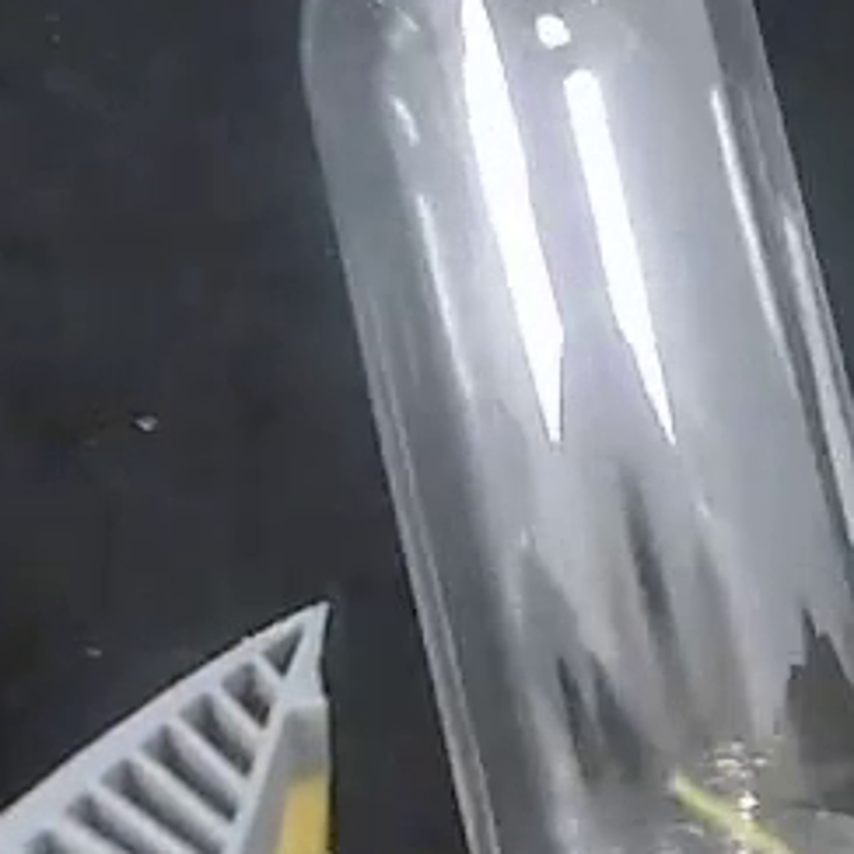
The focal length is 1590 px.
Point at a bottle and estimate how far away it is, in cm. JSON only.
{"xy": [652, 579], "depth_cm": 14.3}
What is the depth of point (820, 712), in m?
0.145
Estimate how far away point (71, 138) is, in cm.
17.9
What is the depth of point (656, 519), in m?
0.144
